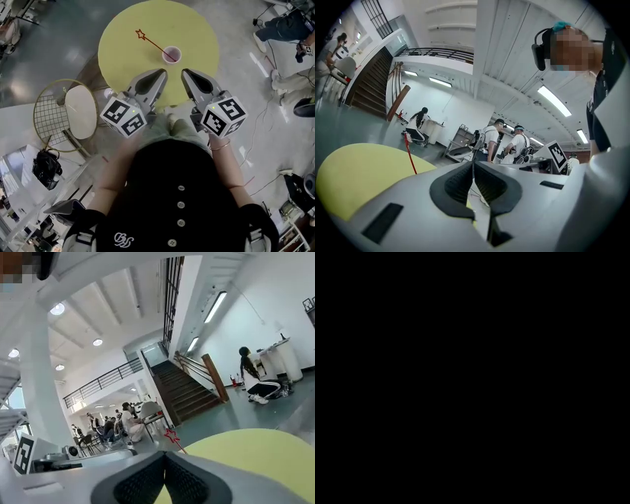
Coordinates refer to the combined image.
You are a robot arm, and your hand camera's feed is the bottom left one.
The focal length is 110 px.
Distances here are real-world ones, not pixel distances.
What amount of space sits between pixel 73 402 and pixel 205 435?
8286 millimetres

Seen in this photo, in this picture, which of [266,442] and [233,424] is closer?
[266,442]

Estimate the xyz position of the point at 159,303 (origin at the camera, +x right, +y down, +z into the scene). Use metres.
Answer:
(0.083, -4.709, 6.747)

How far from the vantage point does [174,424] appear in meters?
2.406

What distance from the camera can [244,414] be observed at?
136.8 centimetres

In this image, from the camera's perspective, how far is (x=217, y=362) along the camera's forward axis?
4.382 metres

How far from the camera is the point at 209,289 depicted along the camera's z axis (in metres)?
2.308

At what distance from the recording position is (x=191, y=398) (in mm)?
3106

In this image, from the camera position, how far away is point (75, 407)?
6.539 meters

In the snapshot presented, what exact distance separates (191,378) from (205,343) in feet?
6.179

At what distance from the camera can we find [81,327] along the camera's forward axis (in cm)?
597.9

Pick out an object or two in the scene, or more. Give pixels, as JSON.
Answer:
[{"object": "star stick", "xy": [171, 434]}, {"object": "table", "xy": [275, 463]}]

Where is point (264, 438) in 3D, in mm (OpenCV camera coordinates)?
(410, 219, 296)

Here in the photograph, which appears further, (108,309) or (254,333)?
(108,309)

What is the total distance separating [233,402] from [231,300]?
2651 millimetres

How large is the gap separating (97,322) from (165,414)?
6.957 meters

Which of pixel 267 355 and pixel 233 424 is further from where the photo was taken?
pixel 267 355

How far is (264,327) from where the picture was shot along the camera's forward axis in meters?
1.890
